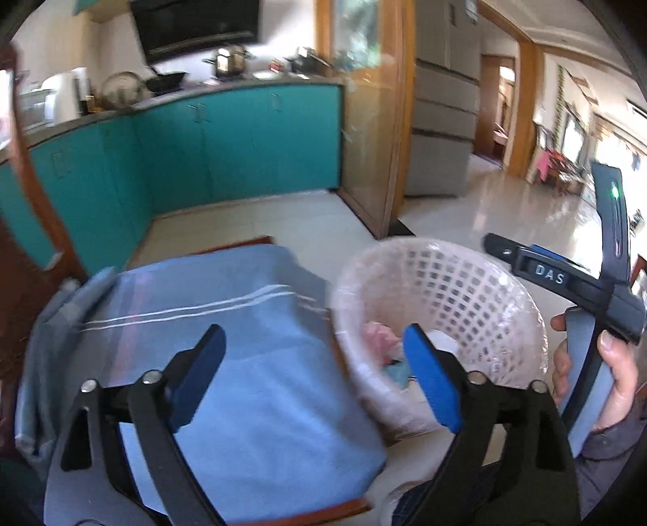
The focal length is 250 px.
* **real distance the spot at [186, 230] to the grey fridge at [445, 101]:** 186.0 centimeters
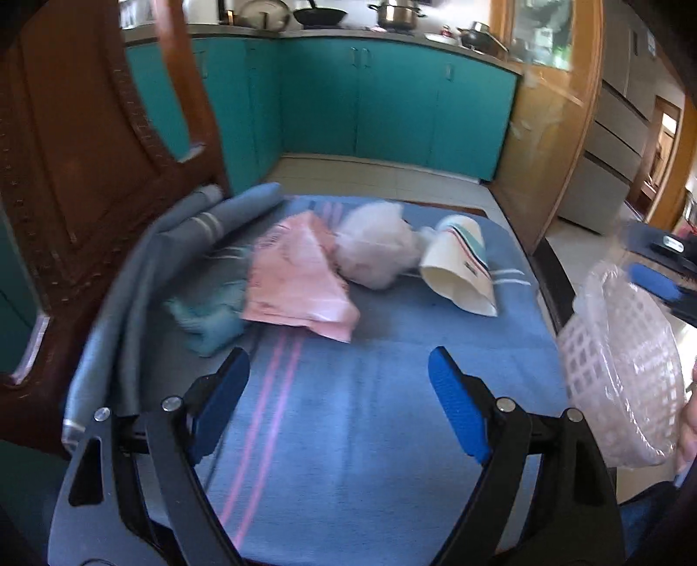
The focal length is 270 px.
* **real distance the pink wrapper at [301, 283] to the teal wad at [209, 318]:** 7.7 centimeters
